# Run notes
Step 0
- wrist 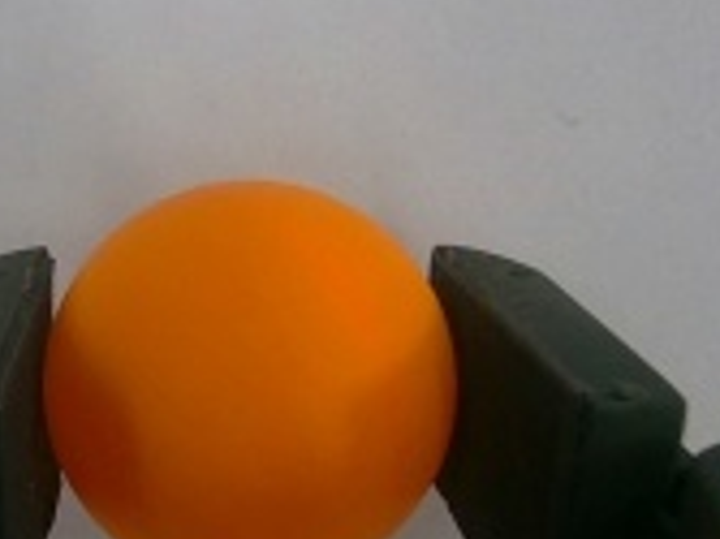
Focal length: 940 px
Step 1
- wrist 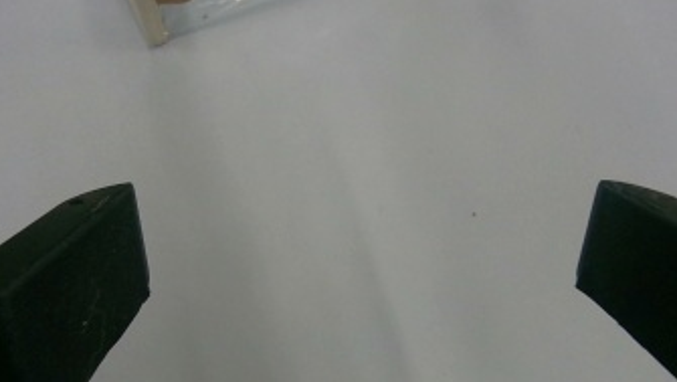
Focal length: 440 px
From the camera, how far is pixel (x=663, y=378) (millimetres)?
225
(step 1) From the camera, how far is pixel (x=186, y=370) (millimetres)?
220
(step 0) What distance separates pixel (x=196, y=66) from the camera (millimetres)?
117
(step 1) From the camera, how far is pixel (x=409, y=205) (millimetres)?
238
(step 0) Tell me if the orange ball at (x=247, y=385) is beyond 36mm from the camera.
yes
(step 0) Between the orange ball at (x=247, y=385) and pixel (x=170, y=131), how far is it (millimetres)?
44
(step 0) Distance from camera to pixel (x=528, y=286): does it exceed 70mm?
yes
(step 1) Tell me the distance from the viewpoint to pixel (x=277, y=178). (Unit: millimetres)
240
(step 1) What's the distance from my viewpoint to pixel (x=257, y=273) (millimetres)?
230
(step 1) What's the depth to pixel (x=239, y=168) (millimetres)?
240
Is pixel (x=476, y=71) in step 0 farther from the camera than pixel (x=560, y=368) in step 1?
no
